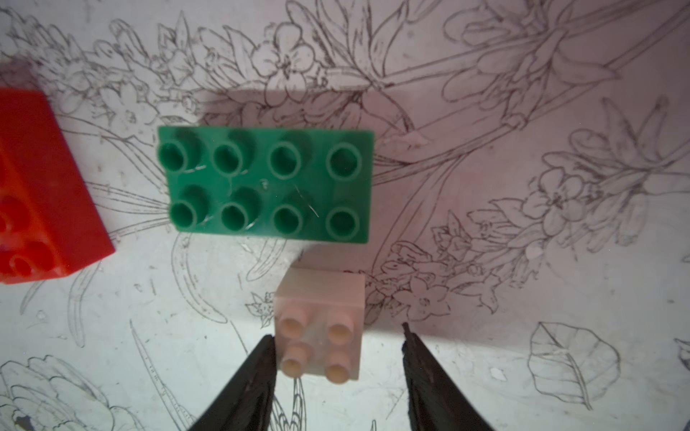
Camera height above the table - 8.8cm
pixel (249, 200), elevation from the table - 2.1cm
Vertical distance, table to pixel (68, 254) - 1.5cm
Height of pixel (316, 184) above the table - 2.0cm
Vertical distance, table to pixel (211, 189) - 2.0cm
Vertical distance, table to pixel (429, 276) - 0.0cm
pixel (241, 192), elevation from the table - 2.1cm
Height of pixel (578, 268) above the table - 0.0cm
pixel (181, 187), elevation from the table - 2.1cm
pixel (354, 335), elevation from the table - 2.0cm
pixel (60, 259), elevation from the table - 1.8cm
